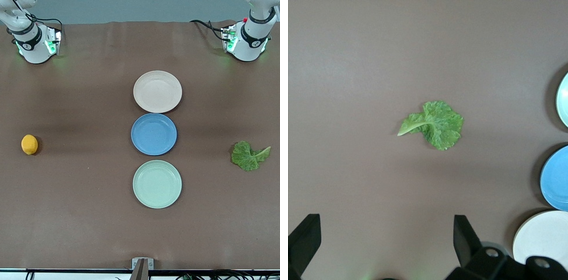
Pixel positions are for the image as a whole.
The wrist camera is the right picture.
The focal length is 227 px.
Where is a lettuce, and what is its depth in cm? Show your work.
Location: (433, 123)
Opposite edges: (409, 114), (461, 132)
Apparent size = sqrt((461 - 409)^2 + (132 - 114)^2) = 55 px
Physical size ≈ 14.6 cm
Depth = focal length * physical size / apparent size = 227 * 14.6 / 55 = 60.3 cm
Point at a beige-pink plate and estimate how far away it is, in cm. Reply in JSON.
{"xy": [551, 242], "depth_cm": 66.5}
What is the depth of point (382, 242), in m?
0.67
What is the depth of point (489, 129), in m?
0.61
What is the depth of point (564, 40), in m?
0.57
